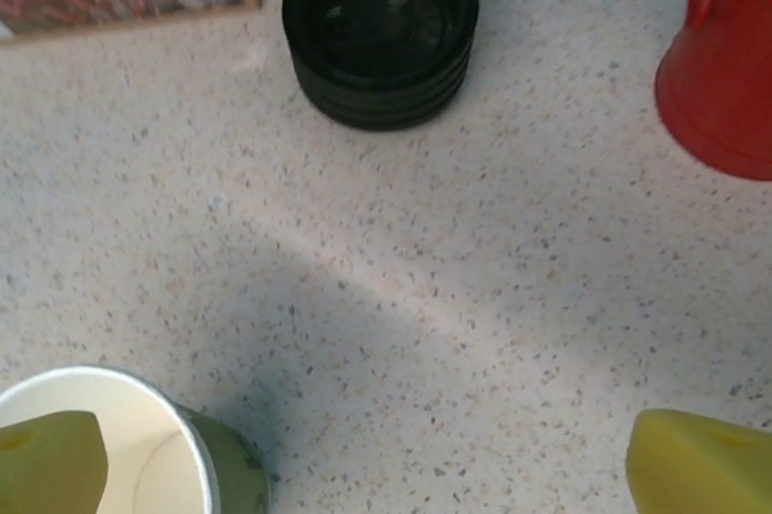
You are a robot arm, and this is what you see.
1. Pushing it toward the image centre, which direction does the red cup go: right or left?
left
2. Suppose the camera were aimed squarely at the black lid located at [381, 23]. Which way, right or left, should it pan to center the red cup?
right
